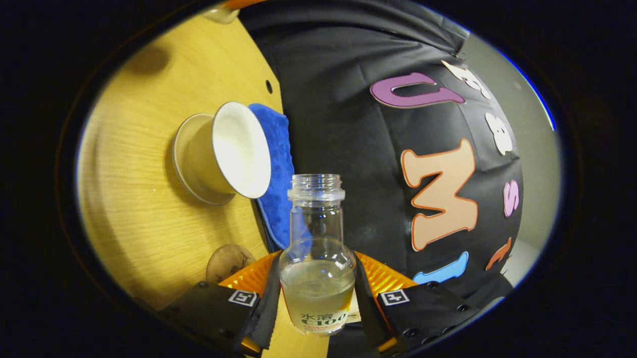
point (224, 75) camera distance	20.2 centimeters
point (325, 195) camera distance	10.7 centimeters
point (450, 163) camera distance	45.1 centimeters
